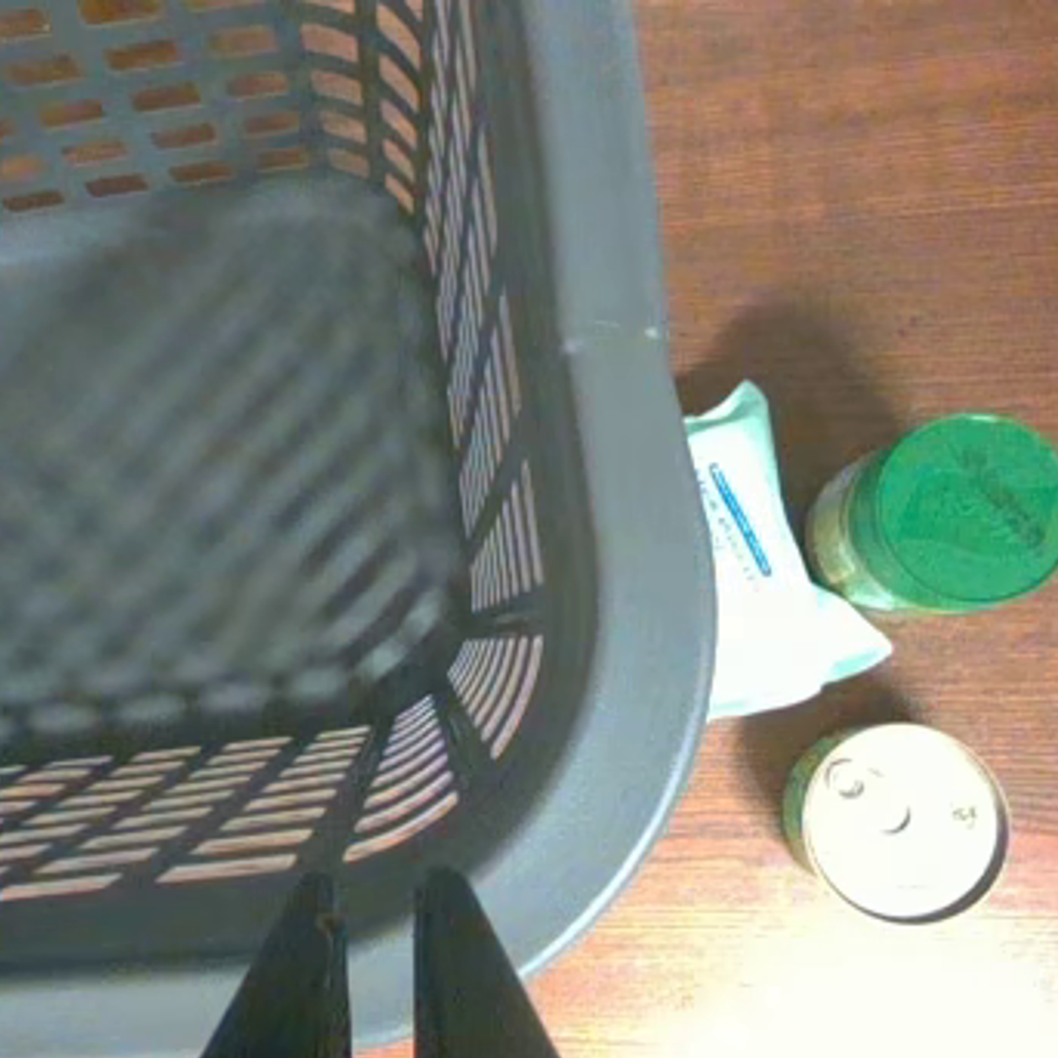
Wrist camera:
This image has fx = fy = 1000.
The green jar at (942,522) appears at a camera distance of 34 cm.
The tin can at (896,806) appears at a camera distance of 38 cm.
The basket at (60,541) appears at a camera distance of 43 cm.
